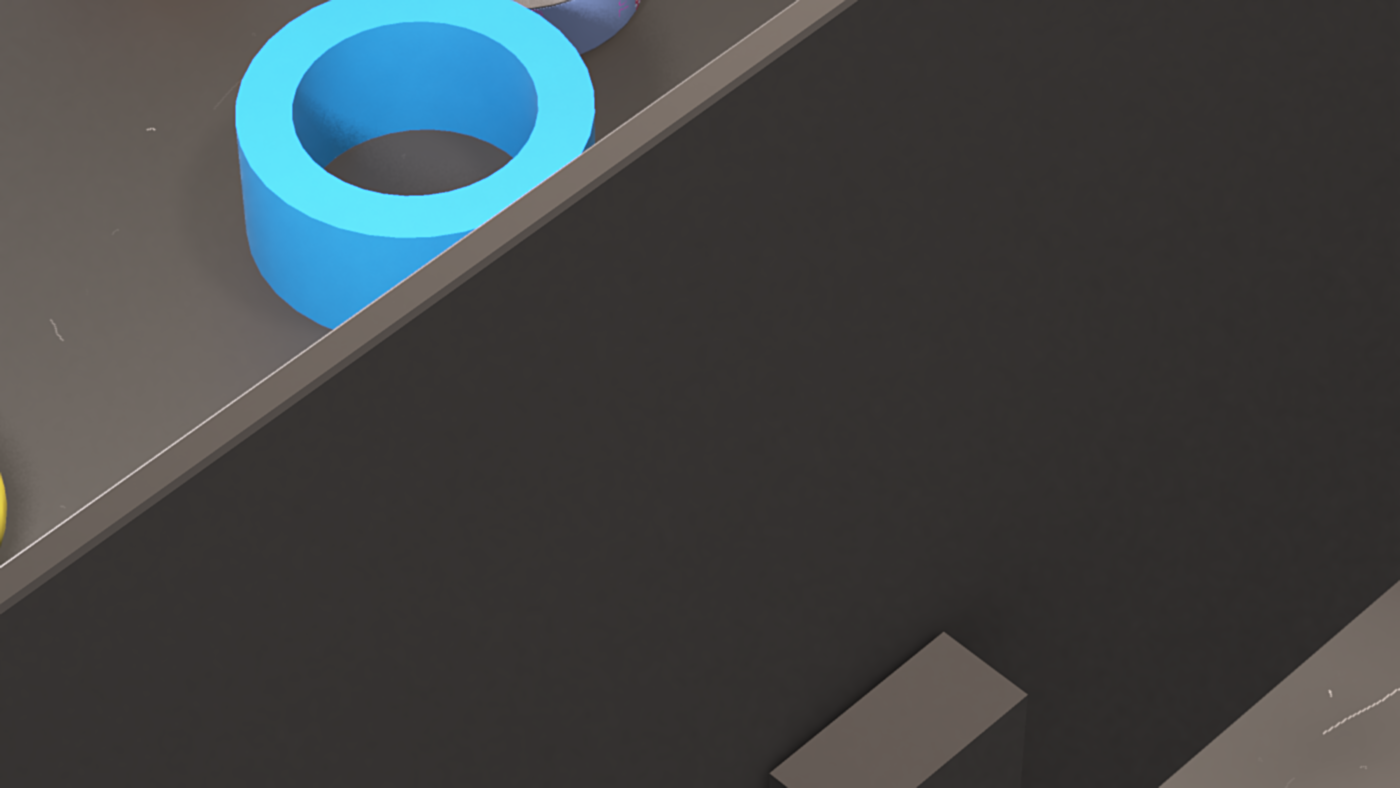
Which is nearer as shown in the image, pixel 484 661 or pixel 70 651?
pixel 70 651

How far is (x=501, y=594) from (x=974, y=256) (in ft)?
0.436

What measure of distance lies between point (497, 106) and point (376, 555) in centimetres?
68.1

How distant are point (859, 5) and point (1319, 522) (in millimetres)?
344

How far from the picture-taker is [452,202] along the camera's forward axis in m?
1.505

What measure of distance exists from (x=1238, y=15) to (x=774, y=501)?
14.5 cm

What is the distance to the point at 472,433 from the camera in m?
0.905

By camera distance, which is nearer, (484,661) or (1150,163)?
(484,661)

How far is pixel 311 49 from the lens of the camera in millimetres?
1549

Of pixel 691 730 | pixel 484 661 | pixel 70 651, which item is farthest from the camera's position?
pixel 691 730

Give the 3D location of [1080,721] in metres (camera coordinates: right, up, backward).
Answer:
(0.091, -0.078, -1.185)

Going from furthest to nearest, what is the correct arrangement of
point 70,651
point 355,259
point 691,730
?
point 355,259, point 691,730, point 70,651

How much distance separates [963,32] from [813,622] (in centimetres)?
15.2

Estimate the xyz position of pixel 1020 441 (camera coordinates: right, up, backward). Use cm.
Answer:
(6.9, -1.0, -107.6)

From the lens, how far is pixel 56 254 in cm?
155.7

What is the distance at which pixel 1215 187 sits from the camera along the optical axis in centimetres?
107.9

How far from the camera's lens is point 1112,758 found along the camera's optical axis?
1.212m

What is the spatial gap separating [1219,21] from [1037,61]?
66 millimetres

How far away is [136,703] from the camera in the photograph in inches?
34.28

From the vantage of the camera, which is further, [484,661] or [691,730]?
[691,730]

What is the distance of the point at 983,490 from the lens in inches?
42.36

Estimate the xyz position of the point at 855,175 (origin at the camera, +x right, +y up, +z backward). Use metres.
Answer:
(0.030, 0.042, -0.958)

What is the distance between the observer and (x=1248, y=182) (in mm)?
1090
